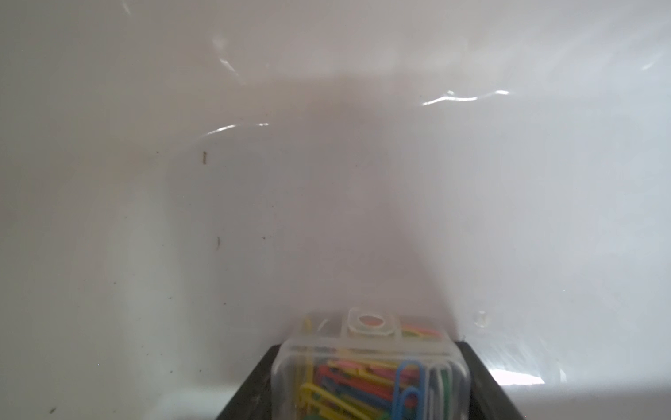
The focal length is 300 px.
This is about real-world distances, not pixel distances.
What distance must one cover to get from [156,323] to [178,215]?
0.035m

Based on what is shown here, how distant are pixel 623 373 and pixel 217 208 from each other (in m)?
0.137

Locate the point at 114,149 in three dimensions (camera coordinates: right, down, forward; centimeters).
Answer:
(-6.6, -1.7, 9.6)

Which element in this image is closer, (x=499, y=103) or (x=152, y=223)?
(x=499, y=103)

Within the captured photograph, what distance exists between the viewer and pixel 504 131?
0.262 feet

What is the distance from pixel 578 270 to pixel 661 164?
36mm

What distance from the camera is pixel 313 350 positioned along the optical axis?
75 mm

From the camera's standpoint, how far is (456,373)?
0.226ft

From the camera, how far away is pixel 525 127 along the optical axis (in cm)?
7.9

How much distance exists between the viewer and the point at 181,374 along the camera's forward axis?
0.348ft

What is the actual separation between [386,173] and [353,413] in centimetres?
5.8

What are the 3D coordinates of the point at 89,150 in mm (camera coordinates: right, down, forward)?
(-74, -17, 96)

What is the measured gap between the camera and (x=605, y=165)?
0.254ft

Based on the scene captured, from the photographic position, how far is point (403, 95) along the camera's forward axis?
81mm

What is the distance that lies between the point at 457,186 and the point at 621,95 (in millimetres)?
49

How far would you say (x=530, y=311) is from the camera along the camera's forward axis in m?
0.089

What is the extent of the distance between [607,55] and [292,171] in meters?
0.091

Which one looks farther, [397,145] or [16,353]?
[16,353]

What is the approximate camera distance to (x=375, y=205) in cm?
9.0

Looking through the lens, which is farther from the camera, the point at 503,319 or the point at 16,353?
the point at 16,353

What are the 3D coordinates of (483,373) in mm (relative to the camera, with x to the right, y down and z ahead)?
(37, 38, 73)
